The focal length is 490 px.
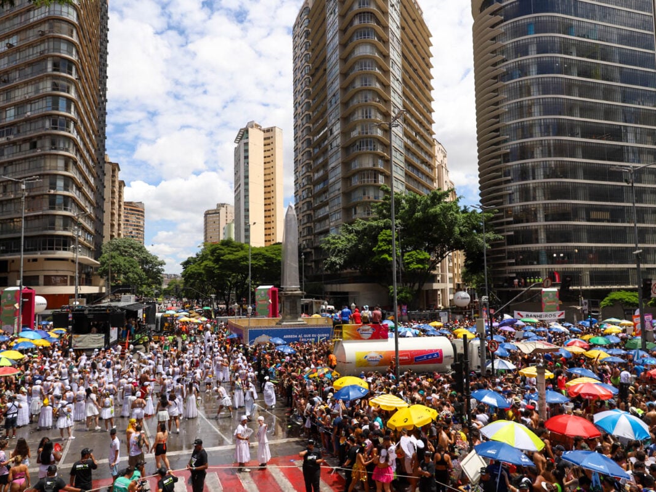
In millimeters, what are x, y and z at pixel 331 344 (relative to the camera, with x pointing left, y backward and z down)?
(-218, -28956, 5848)

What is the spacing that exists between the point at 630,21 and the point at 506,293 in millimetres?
43592

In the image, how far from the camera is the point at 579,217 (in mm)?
66660

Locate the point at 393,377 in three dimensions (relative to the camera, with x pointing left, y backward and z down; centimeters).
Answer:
(-266, -1976, 533)

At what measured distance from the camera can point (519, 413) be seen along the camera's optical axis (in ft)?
43.6

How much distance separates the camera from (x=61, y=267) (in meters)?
57.8

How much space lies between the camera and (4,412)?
16.5 meters

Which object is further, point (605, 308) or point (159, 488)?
point (605, 308)

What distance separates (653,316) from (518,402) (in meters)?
36.0

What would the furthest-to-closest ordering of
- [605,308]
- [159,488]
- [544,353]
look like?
[605,308], [544,353], [159,488]

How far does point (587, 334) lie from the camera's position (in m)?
31.0

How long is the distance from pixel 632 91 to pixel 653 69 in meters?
5.05

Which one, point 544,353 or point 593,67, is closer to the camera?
point 544,353

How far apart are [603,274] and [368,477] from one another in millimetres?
66033

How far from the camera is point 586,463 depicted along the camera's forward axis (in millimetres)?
8278

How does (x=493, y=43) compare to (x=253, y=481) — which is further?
(x=493, y=43)

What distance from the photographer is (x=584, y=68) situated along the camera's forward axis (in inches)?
2738

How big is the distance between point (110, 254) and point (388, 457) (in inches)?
3021

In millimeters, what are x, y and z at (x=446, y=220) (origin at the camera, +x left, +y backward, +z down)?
(-12984, -53422, -2824)

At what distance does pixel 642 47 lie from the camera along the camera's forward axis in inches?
2813

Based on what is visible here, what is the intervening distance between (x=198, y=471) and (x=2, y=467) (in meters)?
4.43

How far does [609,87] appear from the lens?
70148 millimetres

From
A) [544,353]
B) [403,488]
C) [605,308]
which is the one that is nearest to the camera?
[403,488]
